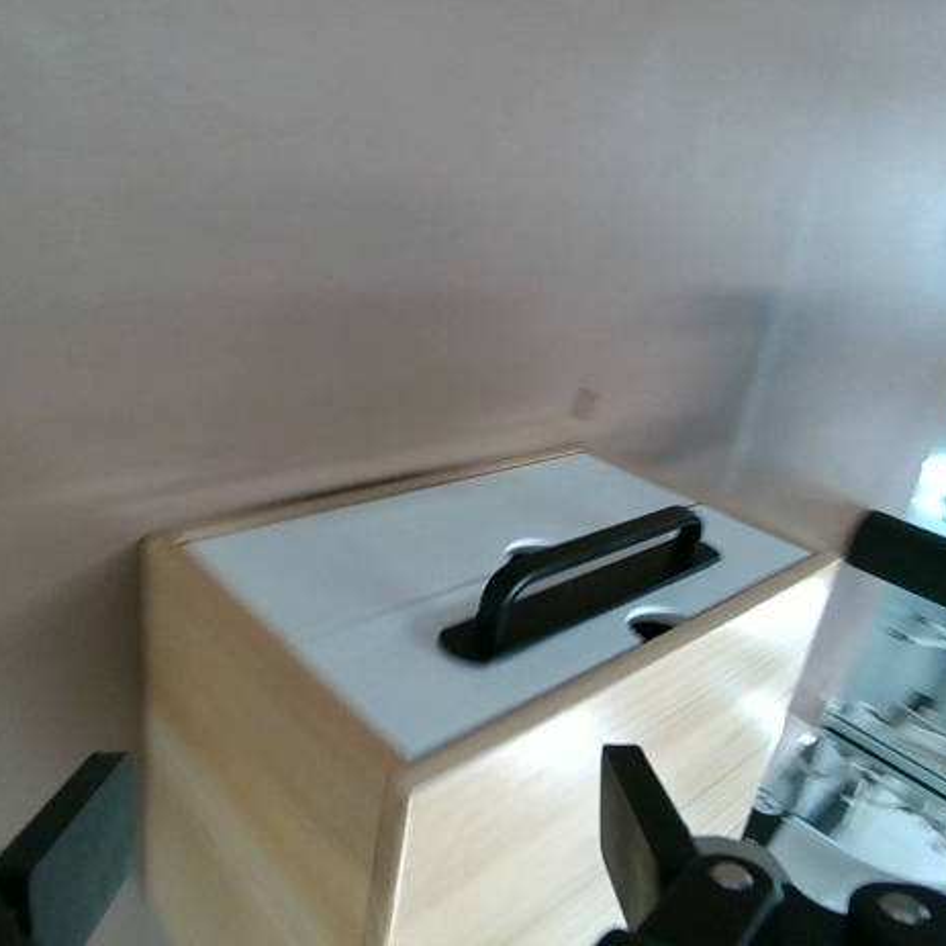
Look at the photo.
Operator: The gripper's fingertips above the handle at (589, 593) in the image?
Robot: No.
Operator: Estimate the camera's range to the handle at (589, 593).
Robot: Approximately 38.1 cm.
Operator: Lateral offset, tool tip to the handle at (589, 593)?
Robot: 9.1 cm right.
